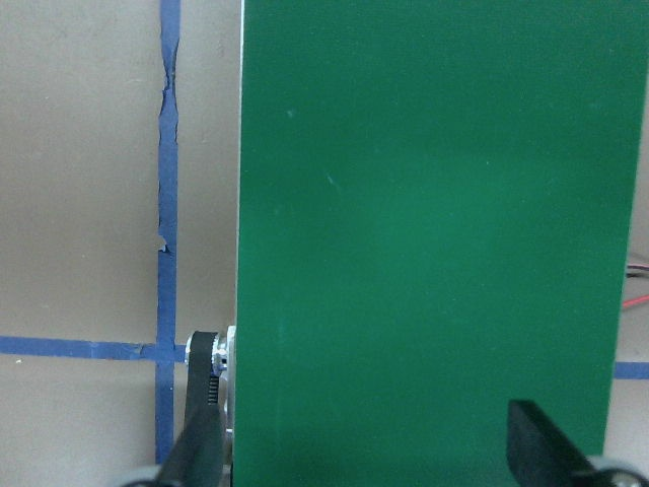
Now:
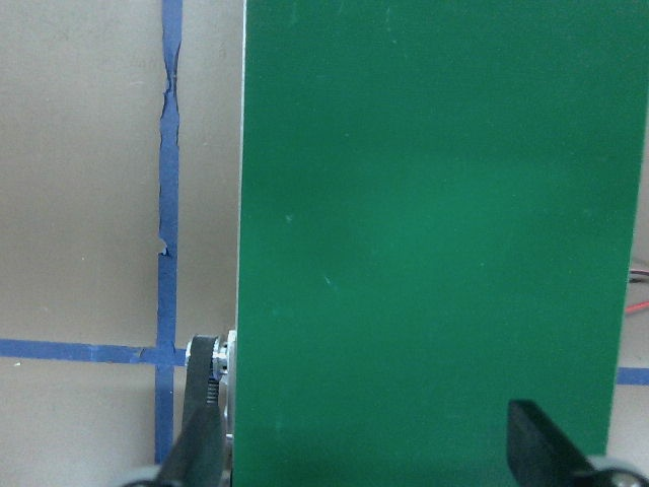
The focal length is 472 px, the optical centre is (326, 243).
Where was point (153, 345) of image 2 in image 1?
[153, 341]
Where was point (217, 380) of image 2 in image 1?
[217, 376]
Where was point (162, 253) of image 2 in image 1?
[162, 250]
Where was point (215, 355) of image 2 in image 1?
[215, 351]
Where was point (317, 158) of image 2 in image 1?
[316, 156]
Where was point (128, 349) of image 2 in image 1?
[128, 346]
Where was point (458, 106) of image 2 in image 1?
[457, 103]
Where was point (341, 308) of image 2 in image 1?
[340, 306]
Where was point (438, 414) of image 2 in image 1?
[437, 411]
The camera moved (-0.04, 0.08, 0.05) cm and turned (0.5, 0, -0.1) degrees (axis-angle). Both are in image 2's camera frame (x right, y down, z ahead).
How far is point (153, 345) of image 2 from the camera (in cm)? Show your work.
Same point in image 1: (153, 341)
Lens distortion: small
With the camera's turn undone = (153, 341) rotated by (-0.5, 0, 0.1) degrees = (153, 345)
Disparity in x = 153 − 153 = 0 px, too small to triangulate
Estimated depth ≈ 25.5 cm
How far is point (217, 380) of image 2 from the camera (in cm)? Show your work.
Same point in image 1: (217, 376)
Lens distortion: small
With the camera's turn undone = (217, 376) rotated by (-0.5, 0, 0.1) degrees = (216, 380)
Disparity in x = 216 − 217 = -1 px, too small to triangulate
Estimated depth ≈ 21.1 cm
